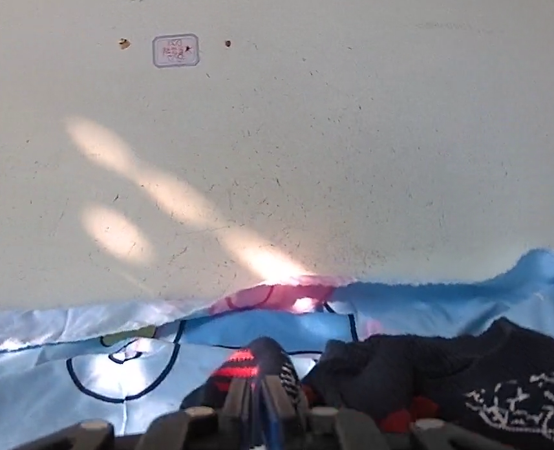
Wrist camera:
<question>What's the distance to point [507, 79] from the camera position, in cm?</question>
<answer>35.8</answer>
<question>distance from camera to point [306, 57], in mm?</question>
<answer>346</answer>
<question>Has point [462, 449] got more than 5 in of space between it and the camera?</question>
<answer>No</answer>
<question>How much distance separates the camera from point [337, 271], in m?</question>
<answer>0.394</answer>
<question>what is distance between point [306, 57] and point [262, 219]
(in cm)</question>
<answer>12.9</answer>
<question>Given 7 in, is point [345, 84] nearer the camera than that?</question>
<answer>No</answer>
